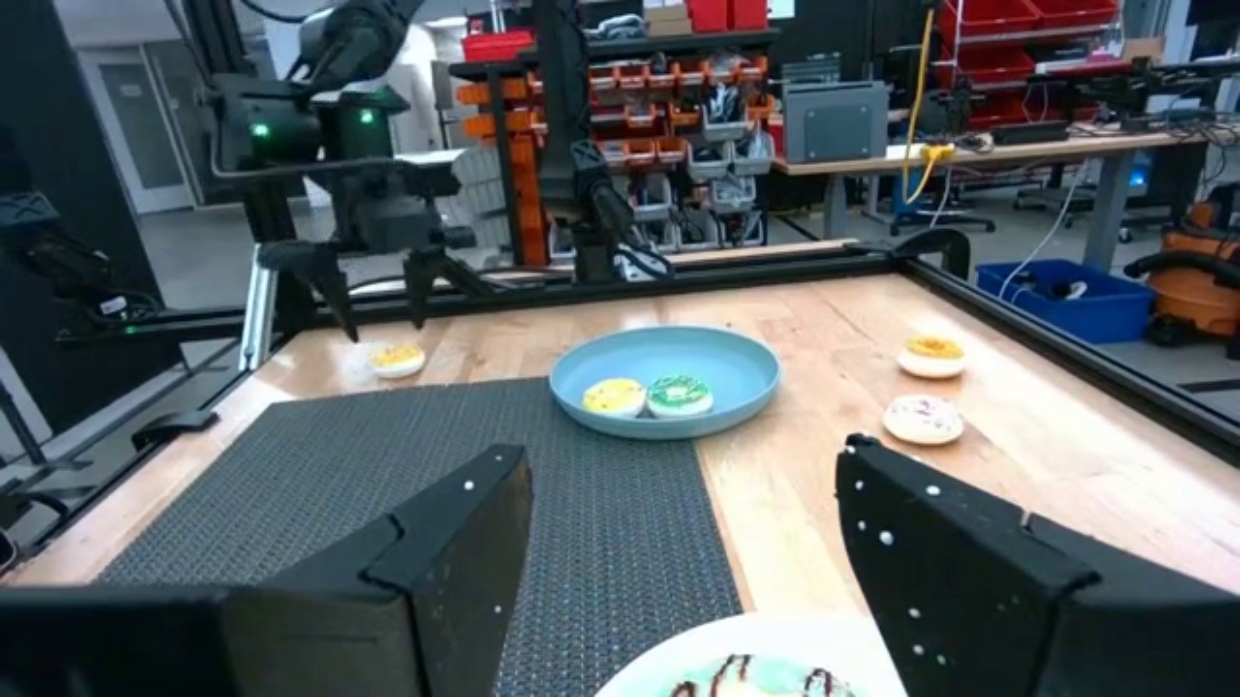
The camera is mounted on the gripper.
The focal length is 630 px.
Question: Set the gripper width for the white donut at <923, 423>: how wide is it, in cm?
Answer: 4.7

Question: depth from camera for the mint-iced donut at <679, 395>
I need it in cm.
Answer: 47.1

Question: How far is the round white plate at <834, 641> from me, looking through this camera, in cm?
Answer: 24.8

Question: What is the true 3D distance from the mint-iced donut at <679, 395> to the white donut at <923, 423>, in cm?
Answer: 16.6

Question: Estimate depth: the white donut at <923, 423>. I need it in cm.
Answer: 40.7

